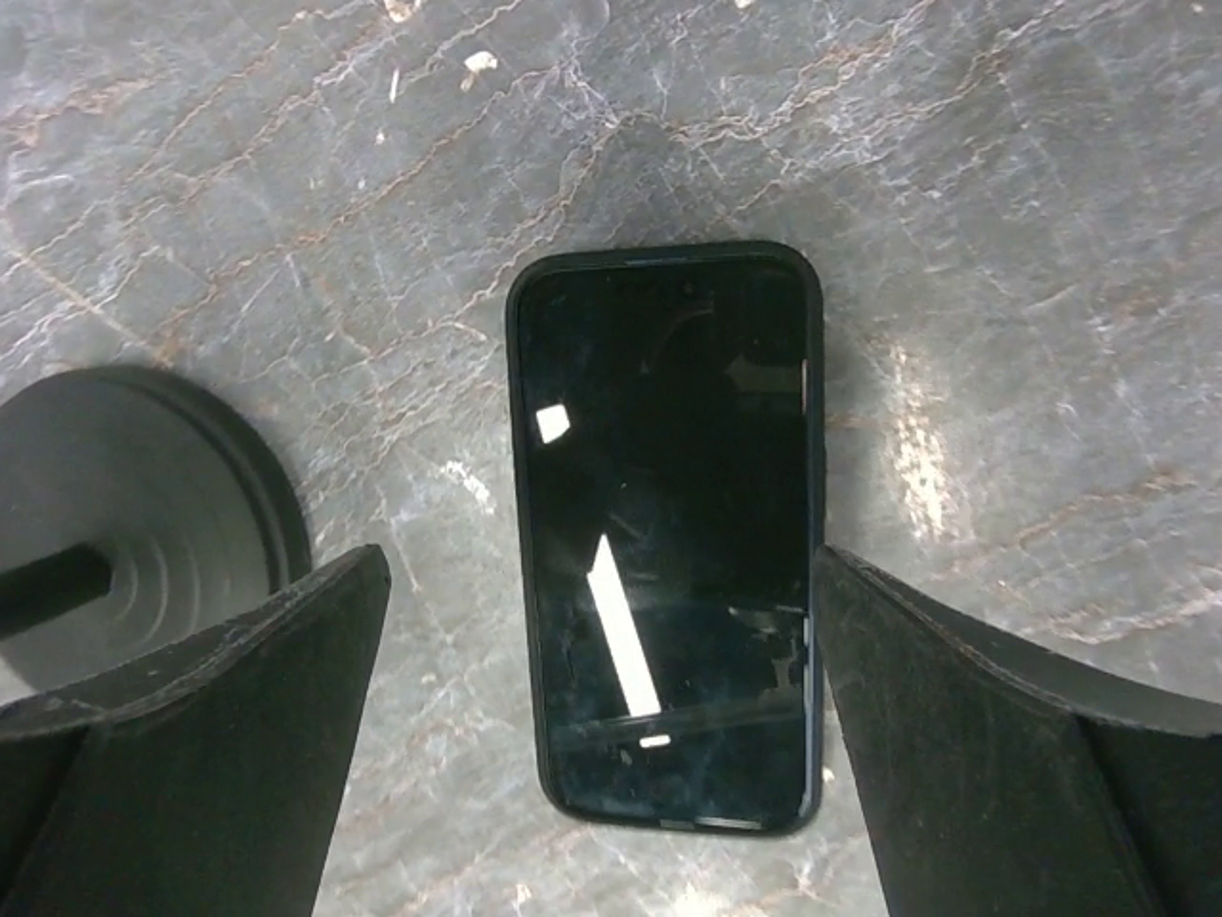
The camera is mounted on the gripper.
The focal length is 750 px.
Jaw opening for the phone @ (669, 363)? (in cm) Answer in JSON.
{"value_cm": 7.4}
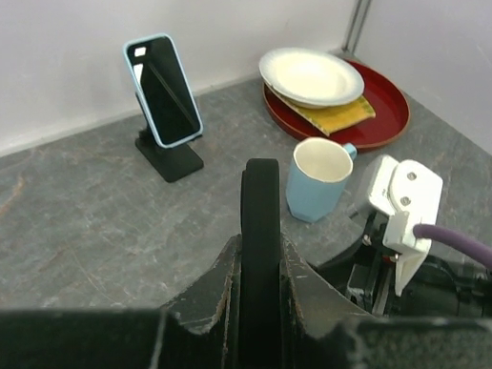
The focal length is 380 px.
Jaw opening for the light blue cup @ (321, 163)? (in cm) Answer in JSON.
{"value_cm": 7.6}
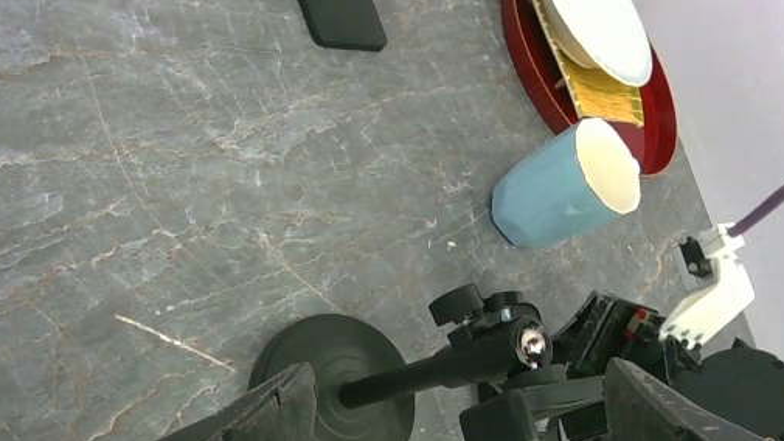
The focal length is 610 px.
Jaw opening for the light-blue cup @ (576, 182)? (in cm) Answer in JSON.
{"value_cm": 7.8}
